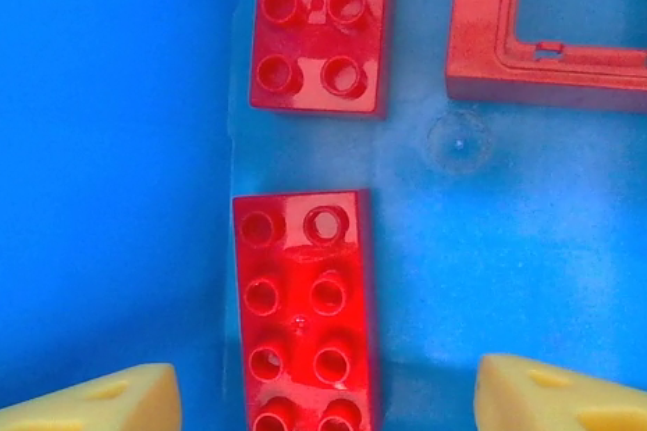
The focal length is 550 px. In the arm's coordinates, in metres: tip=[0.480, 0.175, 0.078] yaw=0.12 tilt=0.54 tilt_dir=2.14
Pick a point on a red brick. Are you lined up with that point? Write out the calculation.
Red brick: pixel (302, 324)
Going straight down, the gripper lands at: (366, 332)
Error right in the picture: about -0.016 m
Error up in the picture: about 0.002 m
Picture right, in the arm's axes = (cos(yaw), sin(yaw)) = (cos(0.12), sin(0.12)) = (0.993, 0.120)
Picture up, in the arm's axes = (-sin(yaw), cos(yaw)) = (-0.120, 0.993)
Move = error right * picture right + error up * picture up = -0.016 * (0.993, 0.120) + 0.002 * (-0.120, 0.993) = (-0.016, 0.000) m
Goal = tip + move = (0.480, 0.175) + (-0.016, 0.000) = (0.464, 0.175) m
Distance to move = sqrt((-0.016)^2 + 0.000^2) = 0.016 m
Lined up (within 0.02 m)? 0.016 < 0.02, so yes
